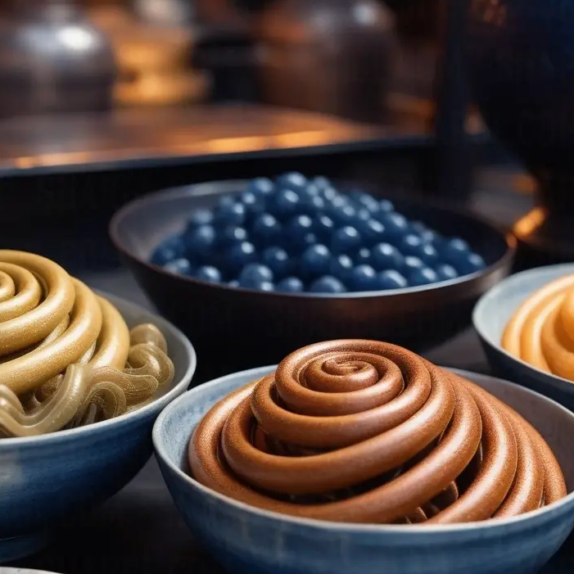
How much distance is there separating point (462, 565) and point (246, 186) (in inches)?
21.8

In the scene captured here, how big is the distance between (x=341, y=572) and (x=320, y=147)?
30.3 inches

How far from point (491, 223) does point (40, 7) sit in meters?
1.02

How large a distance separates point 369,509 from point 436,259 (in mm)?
370

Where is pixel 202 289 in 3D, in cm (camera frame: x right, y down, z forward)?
(-6, 0, 73)

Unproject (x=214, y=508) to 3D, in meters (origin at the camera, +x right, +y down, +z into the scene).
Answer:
(-0.03, 0.09, 0.47)

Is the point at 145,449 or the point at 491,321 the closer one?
the point at 145,449

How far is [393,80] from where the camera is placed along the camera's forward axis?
320cm

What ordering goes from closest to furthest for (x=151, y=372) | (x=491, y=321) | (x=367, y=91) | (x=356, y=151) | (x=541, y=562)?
(x=541, y=562)
(x=151, y=372)
(x=491, y=321)
(x=356, y=151)
(x=367, y=91)

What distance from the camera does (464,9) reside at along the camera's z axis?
1187 mm

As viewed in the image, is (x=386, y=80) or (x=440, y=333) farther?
(x=386, y=80)

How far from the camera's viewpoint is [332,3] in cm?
260

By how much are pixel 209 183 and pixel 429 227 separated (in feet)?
0.93

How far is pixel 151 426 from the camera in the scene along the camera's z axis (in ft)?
1.81

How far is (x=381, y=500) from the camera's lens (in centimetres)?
46

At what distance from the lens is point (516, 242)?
3.13ft

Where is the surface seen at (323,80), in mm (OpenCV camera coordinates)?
(76, -437, 2318)

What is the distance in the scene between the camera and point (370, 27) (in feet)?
8.54

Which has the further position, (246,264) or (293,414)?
(246,264)

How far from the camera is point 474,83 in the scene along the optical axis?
1.00 meters

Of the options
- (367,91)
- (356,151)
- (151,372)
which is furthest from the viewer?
(367,91)

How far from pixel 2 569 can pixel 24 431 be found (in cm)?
7

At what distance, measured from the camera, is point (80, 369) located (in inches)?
21.3
